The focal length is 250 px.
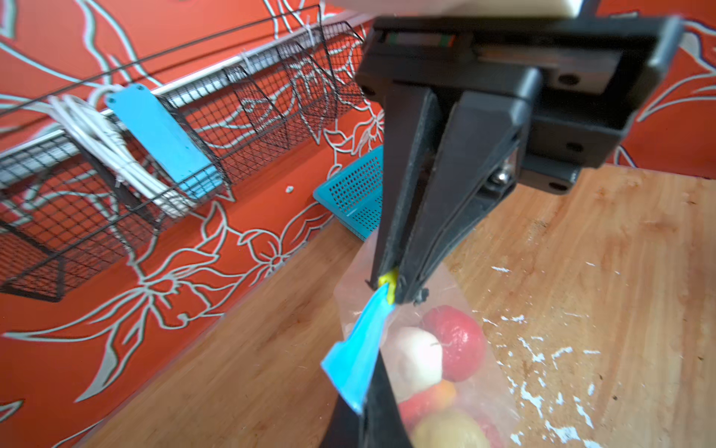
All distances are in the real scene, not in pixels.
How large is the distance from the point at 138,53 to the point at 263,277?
0.46 meters

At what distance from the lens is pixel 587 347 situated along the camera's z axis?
35.1 cm

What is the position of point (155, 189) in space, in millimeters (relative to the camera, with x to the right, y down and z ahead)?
(-266, -31, 319)

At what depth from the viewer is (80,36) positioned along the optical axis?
1.075ft

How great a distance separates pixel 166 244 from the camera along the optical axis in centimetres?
47.1

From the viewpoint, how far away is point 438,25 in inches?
3.63

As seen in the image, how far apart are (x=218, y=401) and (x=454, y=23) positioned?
22.58 inches

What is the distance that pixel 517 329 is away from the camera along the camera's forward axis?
389mm

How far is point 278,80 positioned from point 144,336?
545 mm

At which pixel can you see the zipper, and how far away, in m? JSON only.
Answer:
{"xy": [358, 349], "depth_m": 0.081}

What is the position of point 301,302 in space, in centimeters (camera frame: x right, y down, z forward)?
(-13.3, 17.2, 53.4)

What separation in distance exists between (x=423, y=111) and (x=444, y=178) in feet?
0.08

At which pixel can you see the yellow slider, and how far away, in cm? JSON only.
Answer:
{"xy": [389, 280], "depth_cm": 10.8}

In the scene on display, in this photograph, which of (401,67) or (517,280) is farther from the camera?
(517,280)

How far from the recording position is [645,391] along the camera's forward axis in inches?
12.01

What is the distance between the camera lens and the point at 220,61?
1.436 ft

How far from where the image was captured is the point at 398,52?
0.10m

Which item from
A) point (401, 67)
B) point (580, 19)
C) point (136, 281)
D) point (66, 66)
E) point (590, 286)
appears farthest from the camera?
point (136, 281)
